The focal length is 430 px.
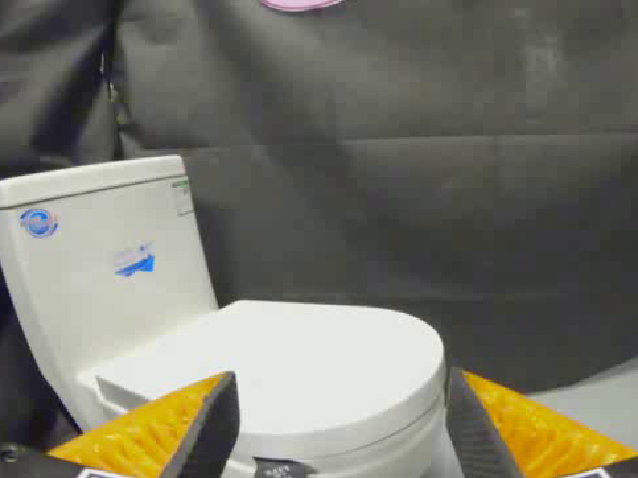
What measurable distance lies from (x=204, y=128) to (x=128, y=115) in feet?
0.60

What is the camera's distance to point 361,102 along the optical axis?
0.74 meters

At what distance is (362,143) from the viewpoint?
75.8cm

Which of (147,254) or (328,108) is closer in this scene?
(147,254)

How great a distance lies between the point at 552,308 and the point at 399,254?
339 mm

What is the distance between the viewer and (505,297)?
776mm

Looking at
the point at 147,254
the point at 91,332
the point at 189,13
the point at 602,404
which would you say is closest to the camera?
the point at 91,332

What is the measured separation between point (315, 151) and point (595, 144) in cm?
53.1

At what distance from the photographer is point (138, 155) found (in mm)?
840

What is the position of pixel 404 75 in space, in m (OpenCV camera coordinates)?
(0.150, -0.334, 0.712)

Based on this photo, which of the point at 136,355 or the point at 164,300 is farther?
the point at 164,300

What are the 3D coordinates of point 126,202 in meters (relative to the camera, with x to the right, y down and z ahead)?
(-0.263, -0.053, 0.547)

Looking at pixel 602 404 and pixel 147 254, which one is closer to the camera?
pixel 147 254

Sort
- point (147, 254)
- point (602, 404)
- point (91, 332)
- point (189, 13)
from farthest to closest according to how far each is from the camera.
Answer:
point (189, 13)
point (602, 404)
point (147, 254)
point (91, 332)

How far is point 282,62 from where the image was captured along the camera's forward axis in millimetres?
752

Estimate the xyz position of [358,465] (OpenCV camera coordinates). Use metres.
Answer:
(0.026, 0.200, 0.290)

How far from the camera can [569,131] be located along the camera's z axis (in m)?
0.67

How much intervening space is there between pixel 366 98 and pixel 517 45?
30.8 cm

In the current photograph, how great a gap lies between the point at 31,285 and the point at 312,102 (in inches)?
23.06

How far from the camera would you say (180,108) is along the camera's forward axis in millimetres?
818

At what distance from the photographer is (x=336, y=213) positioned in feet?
2.62

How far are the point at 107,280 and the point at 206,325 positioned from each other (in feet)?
0.50

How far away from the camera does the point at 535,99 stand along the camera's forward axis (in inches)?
26.53
